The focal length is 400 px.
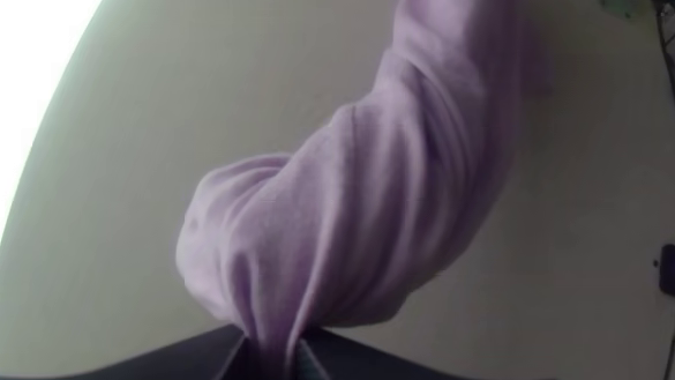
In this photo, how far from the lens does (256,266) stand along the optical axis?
0.10 meters

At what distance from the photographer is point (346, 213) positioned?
107 mm

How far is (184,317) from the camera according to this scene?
319 millimetres

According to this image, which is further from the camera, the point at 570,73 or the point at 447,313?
the point at 570,73

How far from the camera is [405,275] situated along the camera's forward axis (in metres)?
0.11

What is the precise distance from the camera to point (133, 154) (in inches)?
14.65

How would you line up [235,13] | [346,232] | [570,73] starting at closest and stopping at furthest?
1. [346,232]
2. [570,73]
3. [235,13]

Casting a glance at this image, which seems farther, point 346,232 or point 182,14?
point 182,14

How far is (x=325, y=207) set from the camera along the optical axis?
0.353 ft

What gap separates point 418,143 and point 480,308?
0.23 m

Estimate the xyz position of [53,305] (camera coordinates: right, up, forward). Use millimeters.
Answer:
(-300, -121, 333)

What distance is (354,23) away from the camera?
389 millimetres

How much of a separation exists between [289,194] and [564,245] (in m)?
0.30

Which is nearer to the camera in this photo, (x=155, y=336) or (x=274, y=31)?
(x=155, y=336)

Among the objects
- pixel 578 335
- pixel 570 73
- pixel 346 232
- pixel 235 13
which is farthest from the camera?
pixel 235 13

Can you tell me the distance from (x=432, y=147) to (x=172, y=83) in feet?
1.17

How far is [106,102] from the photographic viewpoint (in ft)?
1.30

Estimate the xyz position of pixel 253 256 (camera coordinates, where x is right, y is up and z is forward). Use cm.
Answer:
(-2.2, -1.7, 10.1)

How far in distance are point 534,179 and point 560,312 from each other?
0.12m

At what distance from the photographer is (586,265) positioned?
0.986ft

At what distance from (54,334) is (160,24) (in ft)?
1.25

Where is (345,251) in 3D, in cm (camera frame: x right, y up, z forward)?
(0.2, -1.6, 10.5)

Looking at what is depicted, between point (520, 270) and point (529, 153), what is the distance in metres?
0.10
